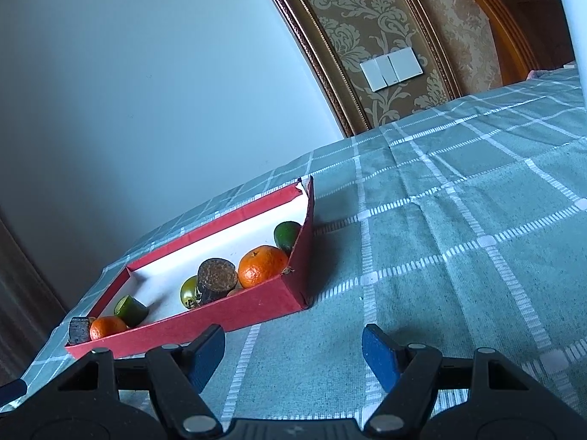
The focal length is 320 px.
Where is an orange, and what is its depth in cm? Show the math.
Pixel: (265, 261)
Opposite edges: (238, 275), (284, 252)
Size in pixels = sqrt((284 - 238)**2 + (275 - 252)**2) = 51 px
Actual size ~ 4.2 cm
Depth = focal length * actual size / size in pixels = 320 * 4.2 / 51 = 26.4 cm
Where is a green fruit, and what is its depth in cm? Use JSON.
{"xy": [286, 232], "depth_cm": 28.4}
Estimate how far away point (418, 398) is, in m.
0.065
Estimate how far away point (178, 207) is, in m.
0.952
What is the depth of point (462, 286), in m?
0.173
